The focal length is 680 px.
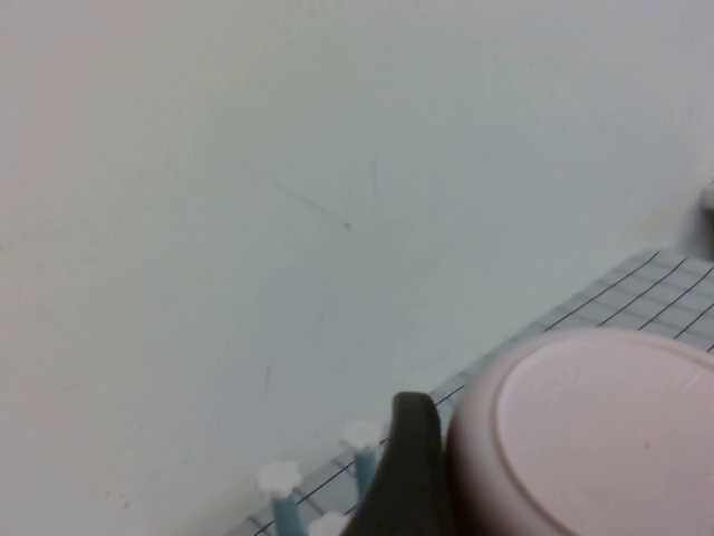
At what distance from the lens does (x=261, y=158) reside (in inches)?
21.56

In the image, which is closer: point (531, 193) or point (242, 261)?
point (242, 261)

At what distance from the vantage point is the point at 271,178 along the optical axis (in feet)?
1.836

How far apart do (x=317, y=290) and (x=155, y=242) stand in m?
0.181

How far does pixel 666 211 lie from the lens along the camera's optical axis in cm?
122.7

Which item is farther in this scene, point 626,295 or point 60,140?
point 626,295

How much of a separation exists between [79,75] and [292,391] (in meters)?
0.342

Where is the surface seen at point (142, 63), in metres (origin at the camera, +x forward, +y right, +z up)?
(0.453, -0.144, 0.141)

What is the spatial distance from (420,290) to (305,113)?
0.873 feet

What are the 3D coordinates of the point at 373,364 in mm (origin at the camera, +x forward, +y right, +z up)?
(729, 14, -96)

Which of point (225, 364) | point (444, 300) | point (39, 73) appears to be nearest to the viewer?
point (39, 73)

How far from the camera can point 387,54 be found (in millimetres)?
629

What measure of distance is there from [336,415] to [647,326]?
524mm

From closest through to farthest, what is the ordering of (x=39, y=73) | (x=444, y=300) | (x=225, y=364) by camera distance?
1. (x=39, y=73)
2. (x=225, y=364)
3. (x=444, y=300)

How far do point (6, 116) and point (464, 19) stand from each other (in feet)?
1.515

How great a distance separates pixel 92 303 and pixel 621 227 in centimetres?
88.1

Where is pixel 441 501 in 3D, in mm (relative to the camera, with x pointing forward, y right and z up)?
(87, 10, -29)

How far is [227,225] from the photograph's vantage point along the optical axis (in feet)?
1.755

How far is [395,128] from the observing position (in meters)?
0.663

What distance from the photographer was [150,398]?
0.544 metres

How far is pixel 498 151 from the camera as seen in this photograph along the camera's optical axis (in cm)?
80.1

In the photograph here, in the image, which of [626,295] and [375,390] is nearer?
[375,390]

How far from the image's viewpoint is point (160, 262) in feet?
1.653
